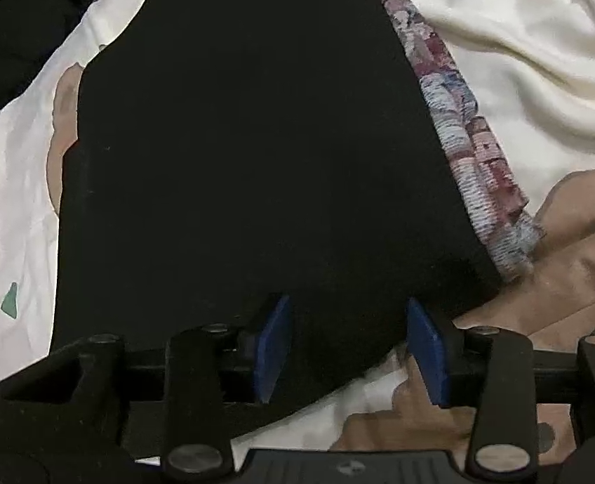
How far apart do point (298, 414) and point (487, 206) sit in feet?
0.42

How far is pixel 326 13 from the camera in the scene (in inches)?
8.79

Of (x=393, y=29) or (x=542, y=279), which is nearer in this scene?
(x=542, y=279)

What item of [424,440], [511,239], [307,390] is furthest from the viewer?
[307,390]

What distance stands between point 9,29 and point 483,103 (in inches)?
24.19

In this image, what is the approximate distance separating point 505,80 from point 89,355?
0.18 metres

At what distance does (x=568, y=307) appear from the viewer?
0.536ft

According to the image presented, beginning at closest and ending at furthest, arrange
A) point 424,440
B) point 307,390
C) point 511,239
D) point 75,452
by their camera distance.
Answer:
point 75,452
point 511,239
point 424,440
point 307,390

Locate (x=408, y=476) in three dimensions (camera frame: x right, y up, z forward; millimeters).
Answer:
(12, -28, 56)

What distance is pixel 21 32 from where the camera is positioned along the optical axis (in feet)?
1.84

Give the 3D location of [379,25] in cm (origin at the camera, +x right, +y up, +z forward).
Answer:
(3.4, 9.1, 20.6)

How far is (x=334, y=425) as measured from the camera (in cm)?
21.6

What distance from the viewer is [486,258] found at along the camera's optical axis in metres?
0.16

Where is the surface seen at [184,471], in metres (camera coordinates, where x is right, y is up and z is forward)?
(-0.014, -0.028, 0.058)

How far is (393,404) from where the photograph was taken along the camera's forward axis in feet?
0.65

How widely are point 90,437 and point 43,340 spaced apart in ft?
1.44

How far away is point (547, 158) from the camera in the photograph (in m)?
0.18

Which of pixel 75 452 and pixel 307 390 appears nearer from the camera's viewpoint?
pixel 75 452

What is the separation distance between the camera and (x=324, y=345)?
0.657 ft

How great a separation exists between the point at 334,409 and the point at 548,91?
6.18 inches

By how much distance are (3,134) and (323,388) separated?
60.6 centimetres

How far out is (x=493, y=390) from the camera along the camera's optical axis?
0.07 metres

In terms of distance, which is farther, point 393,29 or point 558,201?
point 393,29
